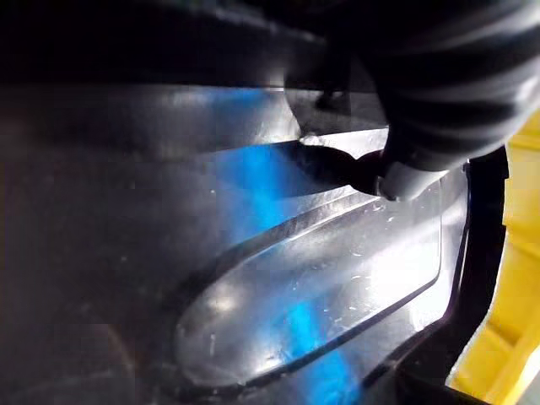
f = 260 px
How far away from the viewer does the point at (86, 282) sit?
7.4 centimeters
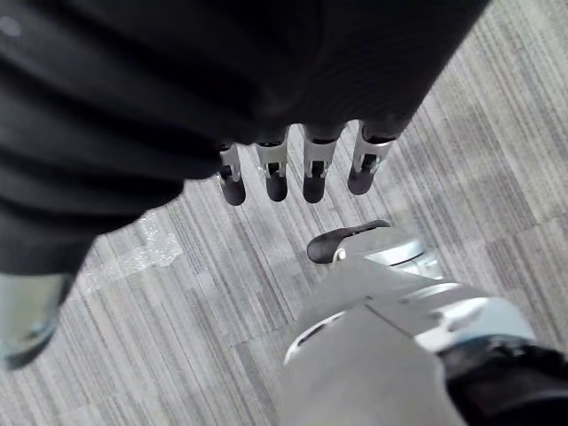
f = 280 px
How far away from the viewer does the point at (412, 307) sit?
13.1 centimeters
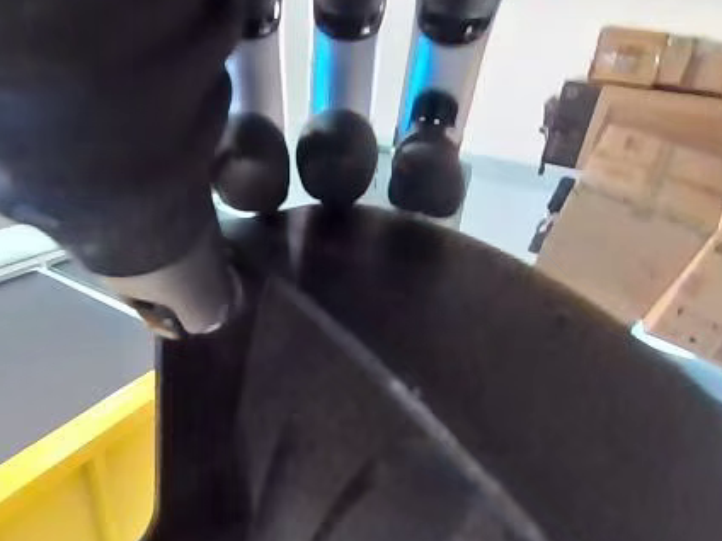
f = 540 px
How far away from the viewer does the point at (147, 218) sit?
6.8 centimeters
